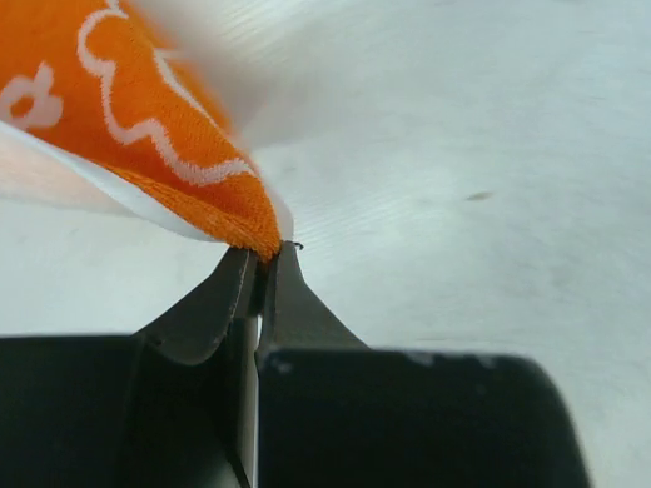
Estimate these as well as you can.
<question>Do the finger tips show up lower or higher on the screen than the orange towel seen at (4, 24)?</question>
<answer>Lower.</answer>
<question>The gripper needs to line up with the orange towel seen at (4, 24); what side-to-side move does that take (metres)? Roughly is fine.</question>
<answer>Left by 0.16m.</answer>
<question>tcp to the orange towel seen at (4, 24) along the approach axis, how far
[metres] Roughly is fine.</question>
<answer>0.18m.</answer>
